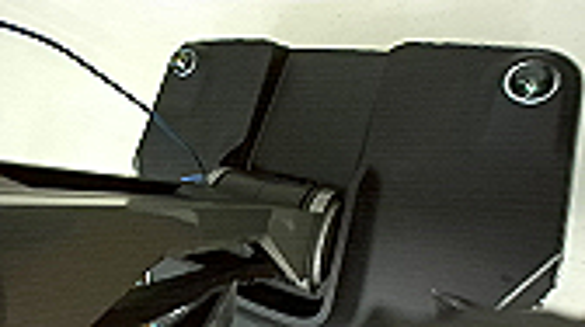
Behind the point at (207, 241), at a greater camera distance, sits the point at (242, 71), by 13.6 in.
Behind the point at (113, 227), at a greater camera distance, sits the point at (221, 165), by 14.5 in.
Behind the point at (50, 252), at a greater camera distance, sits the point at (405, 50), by 12.6 in.
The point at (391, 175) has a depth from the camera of 15.8 in.
